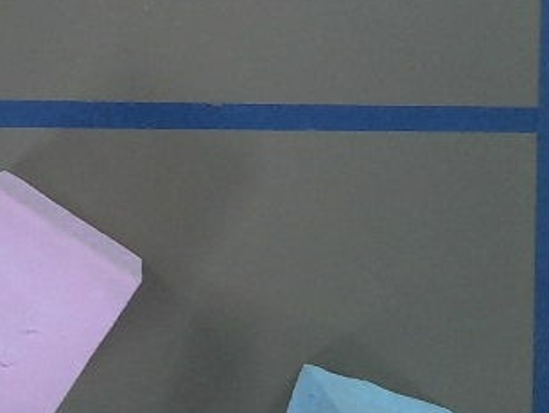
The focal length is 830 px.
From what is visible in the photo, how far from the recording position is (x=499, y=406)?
33.3cm

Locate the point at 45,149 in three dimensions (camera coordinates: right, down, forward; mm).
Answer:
(-83, -20, 298)

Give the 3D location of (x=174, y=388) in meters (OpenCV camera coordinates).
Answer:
(-0.037, 0.067, 0.312)

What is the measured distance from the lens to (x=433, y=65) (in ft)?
1.043

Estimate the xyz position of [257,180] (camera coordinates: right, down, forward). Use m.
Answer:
(-0.006, -0.010, 0.311)

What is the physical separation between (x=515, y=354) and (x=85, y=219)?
174 millimetres

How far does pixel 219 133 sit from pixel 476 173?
3.97 inches

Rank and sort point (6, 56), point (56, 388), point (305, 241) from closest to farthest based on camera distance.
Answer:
point (56, 388), point (6, 56), point (305, 241)

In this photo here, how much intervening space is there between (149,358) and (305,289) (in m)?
0.063

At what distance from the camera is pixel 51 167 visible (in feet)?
0.981

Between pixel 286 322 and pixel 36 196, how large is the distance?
104 mm

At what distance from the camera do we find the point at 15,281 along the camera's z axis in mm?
242

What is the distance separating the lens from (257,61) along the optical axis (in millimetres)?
307

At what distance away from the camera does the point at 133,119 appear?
302mm

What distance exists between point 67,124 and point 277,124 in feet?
0.252

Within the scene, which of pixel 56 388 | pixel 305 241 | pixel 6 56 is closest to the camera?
pixel 56 388

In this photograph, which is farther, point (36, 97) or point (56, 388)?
point (36, 97)

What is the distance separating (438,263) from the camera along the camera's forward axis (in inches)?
12.77

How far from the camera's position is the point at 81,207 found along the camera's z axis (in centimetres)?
30.2

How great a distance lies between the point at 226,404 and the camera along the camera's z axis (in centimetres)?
31.6

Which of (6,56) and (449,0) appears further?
(449,0)

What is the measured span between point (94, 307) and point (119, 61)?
0.322 feet
